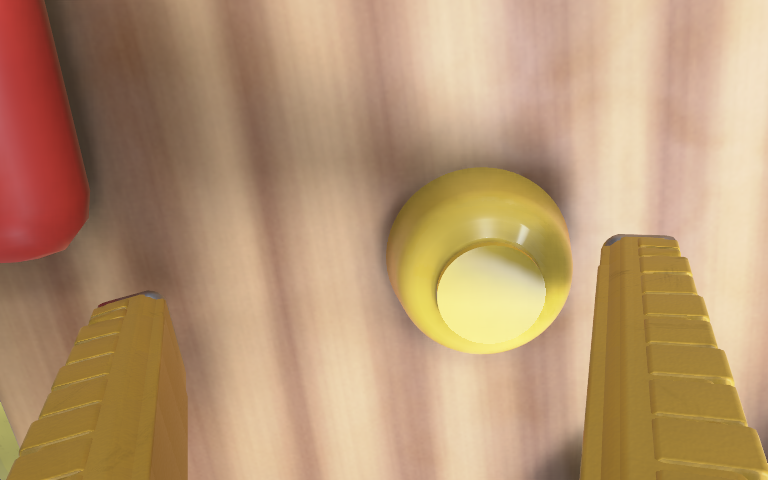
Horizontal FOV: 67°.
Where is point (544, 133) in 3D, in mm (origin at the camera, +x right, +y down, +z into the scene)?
(54, -36, 194)

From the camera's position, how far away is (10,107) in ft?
0.532

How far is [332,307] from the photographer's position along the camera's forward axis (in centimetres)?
21.7

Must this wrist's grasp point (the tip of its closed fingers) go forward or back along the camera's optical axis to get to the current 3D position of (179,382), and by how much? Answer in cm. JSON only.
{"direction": "back", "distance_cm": 1.8}

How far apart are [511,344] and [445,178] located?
60 millimetres

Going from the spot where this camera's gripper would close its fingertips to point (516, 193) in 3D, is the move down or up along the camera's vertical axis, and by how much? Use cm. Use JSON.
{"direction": "up", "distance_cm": 3.4}

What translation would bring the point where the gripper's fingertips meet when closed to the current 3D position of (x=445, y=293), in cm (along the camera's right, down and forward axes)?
(1.9, -0.3, 0.9)

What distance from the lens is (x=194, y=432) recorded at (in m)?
0.237

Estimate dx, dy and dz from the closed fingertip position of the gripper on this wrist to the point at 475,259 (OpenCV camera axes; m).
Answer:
(0.027, -0.014, 0.005)

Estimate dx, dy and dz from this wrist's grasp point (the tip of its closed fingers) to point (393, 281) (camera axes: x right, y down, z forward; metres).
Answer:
(0.003, -0.005, 0.032)

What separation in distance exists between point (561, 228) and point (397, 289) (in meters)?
0.057

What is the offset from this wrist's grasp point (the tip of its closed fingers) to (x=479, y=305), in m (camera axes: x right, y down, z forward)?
(0.029, 0.001, 0.010)

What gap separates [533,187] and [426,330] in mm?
60

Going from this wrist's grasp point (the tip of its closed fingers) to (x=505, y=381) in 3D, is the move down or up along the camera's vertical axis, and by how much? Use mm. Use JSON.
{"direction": "down", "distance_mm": 36}

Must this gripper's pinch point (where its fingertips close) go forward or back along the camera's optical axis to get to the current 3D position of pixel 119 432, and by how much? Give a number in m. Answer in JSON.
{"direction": "back", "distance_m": 0.067}

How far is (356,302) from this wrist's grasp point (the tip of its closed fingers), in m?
0.049

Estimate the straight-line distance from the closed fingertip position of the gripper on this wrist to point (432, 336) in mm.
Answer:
33

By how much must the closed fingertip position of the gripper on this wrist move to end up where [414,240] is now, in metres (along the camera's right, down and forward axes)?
(0.010, -0.019, 0.016)

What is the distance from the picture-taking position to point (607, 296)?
0.127 meters

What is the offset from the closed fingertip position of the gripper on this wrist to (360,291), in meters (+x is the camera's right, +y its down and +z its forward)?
(-0.009, 0.000, 0.046)
